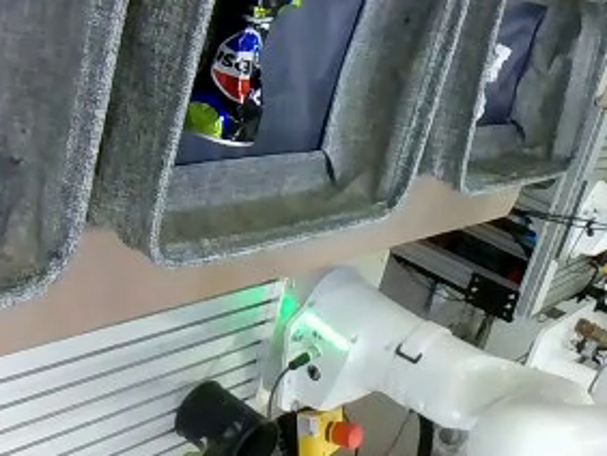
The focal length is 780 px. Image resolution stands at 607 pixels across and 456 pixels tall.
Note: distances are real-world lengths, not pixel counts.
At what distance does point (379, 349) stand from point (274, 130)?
44.7 centimetres

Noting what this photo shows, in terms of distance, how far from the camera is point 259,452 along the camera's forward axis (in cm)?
93.0

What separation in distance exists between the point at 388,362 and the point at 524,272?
50.92 inches

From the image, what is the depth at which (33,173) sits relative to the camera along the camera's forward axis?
396mm

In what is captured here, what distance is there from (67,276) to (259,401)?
580 mm

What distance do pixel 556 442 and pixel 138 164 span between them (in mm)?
587

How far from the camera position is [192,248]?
48.3 cm

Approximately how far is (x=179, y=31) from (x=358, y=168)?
298 mm

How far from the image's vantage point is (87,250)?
510 millimetres

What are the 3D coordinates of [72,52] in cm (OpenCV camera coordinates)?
(-11.2, -8.4, 36.0)

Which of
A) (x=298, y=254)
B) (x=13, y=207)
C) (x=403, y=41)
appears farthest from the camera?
(x=298, y=254)

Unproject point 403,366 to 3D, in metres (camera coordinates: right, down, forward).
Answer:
(0.122, 0.171, 0.948)

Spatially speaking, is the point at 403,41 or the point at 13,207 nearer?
the point at 13,207

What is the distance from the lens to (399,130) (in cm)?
64.1

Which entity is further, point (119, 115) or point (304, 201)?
point (304, 201)

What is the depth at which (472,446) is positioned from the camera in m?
0.87

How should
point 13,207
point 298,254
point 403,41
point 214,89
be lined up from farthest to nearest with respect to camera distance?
1. point 298,254
2. point 403,41
3. point 214,89
4. point 13,207

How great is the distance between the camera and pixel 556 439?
80.1 centimetres

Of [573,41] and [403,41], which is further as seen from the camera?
[573,41]

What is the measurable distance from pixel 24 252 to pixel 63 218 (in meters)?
0.04

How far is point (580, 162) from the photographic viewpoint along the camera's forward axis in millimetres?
1822

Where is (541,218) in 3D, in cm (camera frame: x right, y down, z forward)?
(60.8, -2.8, 193.9)

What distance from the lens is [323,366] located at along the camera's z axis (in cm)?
100.8
